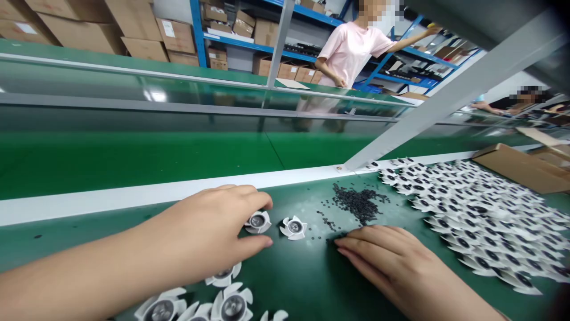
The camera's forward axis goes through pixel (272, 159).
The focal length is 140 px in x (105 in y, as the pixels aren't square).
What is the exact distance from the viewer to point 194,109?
2.241 feet

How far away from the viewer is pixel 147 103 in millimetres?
668

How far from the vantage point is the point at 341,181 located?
0.959 feet

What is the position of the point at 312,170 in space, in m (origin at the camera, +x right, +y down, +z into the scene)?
(0.087, 0.032, 0.301)

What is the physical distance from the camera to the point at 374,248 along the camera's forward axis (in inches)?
5.92

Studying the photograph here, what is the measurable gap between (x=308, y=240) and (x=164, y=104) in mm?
911

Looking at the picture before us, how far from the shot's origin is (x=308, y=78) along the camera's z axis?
212.6cm

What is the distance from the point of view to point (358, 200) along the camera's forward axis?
0.850 feet

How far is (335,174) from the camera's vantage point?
0.987ft

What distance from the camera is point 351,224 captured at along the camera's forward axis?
0.22 meters

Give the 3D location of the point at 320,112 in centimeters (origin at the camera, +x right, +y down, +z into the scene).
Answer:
(48.0, -63.1, 140.0)

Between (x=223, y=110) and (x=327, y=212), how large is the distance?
700 mm

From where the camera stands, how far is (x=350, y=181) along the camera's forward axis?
29.8 cm

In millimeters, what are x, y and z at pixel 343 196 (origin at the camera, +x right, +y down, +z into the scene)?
(135, 94, 263)
